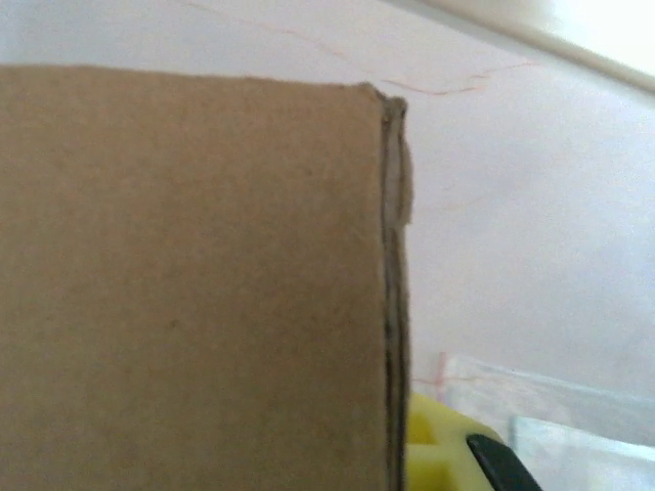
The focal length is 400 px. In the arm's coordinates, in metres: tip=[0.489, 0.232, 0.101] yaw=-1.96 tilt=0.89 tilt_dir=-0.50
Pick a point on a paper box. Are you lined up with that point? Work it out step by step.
Paper box: pixel (194, 285)
Spot straight below the gripper: (304, 404)
Gap right in the image ≈ -0.024 m
Gap up in the image ≈ 0.009 m
Image right, in the arm's axes = (cos(yaw), sin(yaw)) = (cos(-1.96), sin(-1.96)) = (-0.379, -0.925)
Image up, in the arm's axes = (-sin(yaw), cos(yaw)) = (0.925, -0.379)
Move = gap right × image right + gap up × image up = -0.024 × (-0.379, -0.925) + 0.009 × (0.925, -0.379) = (0.017, 0.019) m
New position = tip + move = (0.489, 0.232) + (0.017, 0.019) = (0.506, 0.251) m
Distance to move = √(0.017² + 0.019²) = 0.025 m
Lined up (within 0.02 m)? 0.025 ≥ 0.02, so no
